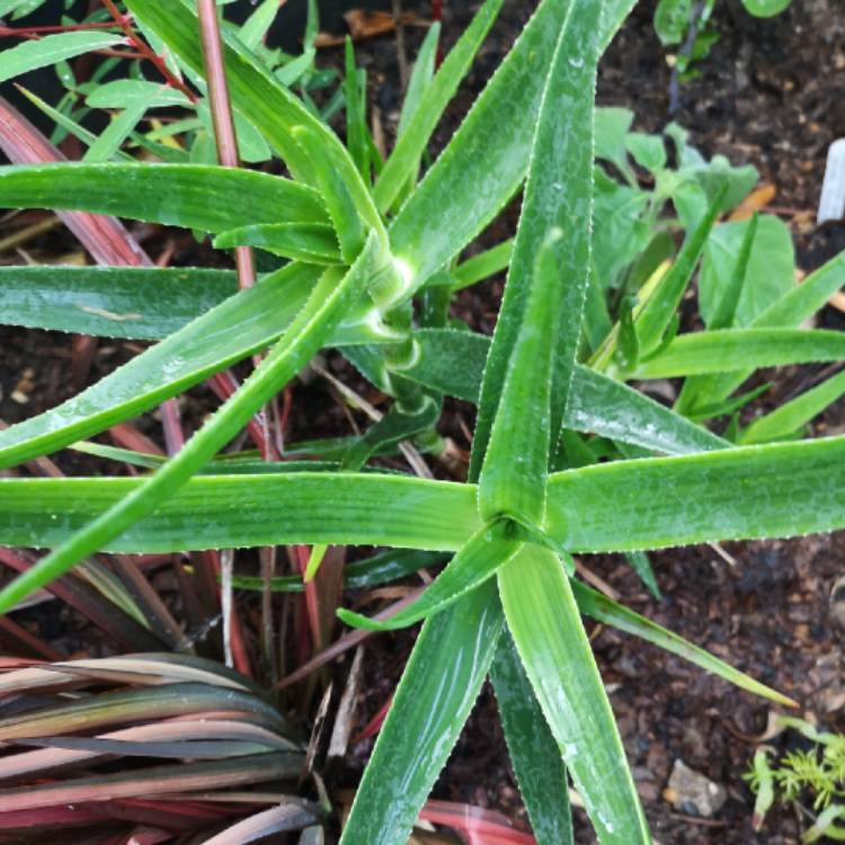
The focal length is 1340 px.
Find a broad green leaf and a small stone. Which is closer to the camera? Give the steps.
Broad green leaf: at (581, 406), depth ≈ 63.0 cm
Small stone: at (694, 792), depth ≈ 76.6 cm
Compare the depths: 63.0 < 76.6
Closer to the camera: broad green leaf
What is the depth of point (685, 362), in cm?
69.4
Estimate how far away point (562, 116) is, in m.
0.517
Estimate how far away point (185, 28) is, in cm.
52.8
